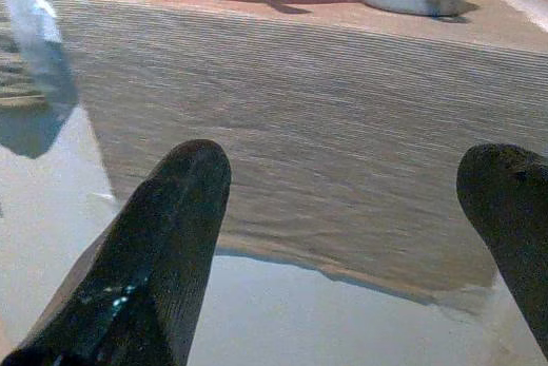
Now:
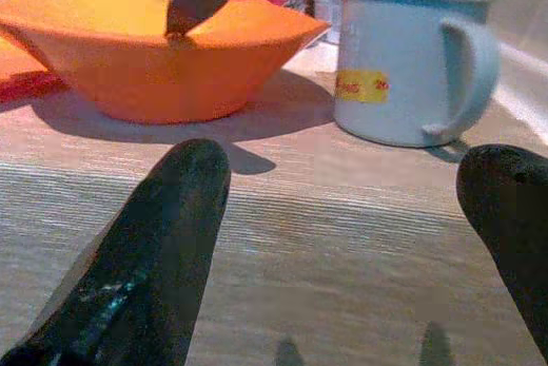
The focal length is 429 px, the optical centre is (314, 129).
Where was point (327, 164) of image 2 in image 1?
[349, 16]
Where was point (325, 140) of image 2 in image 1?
[352, 7]
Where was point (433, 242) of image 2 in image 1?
[417, 59]
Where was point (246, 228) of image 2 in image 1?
[288, 48]
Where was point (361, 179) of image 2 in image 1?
[372, 23]
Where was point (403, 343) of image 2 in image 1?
[396, 146]
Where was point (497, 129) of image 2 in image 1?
[495, 13]
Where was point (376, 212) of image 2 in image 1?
[378, 36]
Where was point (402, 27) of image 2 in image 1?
out of view
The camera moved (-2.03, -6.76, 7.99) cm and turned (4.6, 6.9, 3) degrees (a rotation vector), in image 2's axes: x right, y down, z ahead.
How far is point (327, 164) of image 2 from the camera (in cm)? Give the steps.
Same point in image 1: (349, 16)
Lens distortion: small
Without the rotation = (349, 16) rotated by (-4.6, -6.9, -3) degrees = (292, 52)
Shift in y = 52 - 164 = -112 px
Pixels from centre = 52 - 129 = -77 px
Depth = (focal length * move down - pixels from centre * move ahead) / shift = (429 * (-6.76) - (-77) * 7.99) / (-112) = (-2900.04 - (-615.23)) / (-112) = -2284.81 / (-112) = 20.4 cm
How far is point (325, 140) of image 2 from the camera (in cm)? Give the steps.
Same point in image 1: (352, 7)
Lens distortion: small
Without the rotation = (352, 7) rotated by (-4.6, -6.9, -3) degrees = (295, 43)
Shift in y = 43 - 140 = -97 px
Pixels from centre = 43 - 129 = -86 px
Depth = (focal length * move down - pixels from centre * move ahead) / shift = (429 * (-6.76) - (-86) * 7.99) / (-97) = (-2900.04 - (-687.14)) / (-97) = -2212.9 / (-97) = 22.8 cm
